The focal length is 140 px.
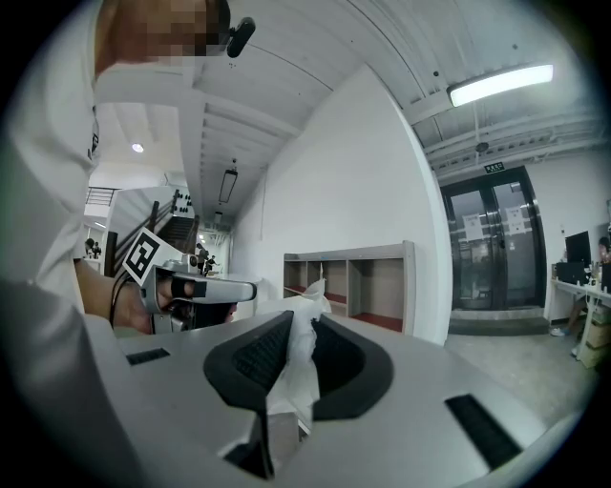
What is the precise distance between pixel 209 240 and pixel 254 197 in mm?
3989

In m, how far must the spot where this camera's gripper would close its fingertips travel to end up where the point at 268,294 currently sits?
1.757

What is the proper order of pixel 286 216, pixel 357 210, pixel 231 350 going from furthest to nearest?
pixel 286 216 > pixel 357 210 > pixel 231 350

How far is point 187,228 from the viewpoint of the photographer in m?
4.556

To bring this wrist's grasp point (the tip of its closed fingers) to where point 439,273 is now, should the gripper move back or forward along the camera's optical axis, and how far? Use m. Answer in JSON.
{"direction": "forward", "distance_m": 0.329}

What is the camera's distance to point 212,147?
1.724 meters

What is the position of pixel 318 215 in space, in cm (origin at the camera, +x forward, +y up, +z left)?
(106.6, 19.8, -9.0)

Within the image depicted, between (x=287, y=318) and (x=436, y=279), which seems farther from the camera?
(x=436, y=279)

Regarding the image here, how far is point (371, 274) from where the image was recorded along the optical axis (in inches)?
26.54

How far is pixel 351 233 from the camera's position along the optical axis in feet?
2.645

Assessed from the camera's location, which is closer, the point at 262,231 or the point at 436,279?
the point at 436,279

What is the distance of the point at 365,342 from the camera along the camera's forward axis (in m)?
0.065

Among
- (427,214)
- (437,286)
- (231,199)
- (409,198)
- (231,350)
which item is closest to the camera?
(231,350)

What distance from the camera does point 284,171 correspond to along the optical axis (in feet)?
5.482

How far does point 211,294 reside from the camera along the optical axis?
0.523 feet

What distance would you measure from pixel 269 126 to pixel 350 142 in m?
1.310

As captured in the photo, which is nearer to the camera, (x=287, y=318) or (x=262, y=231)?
(x=287, y=318)

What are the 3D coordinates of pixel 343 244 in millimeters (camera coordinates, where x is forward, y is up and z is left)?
(847, -14, -220)

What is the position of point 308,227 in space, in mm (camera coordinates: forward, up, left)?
(1152, 120, -19)

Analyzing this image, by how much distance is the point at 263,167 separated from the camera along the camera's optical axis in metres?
2.337

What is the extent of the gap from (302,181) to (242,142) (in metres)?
1.316

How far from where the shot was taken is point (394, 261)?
58.9 centimetres

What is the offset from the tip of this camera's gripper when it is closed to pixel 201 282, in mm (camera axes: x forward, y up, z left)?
(50, 1, 126)

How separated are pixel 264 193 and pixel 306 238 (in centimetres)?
147.5

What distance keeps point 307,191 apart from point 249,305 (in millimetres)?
1369

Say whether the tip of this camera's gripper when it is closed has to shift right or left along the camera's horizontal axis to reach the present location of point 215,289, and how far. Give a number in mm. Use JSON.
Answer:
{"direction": "left", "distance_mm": 110}

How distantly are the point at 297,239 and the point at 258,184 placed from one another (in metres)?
2.015
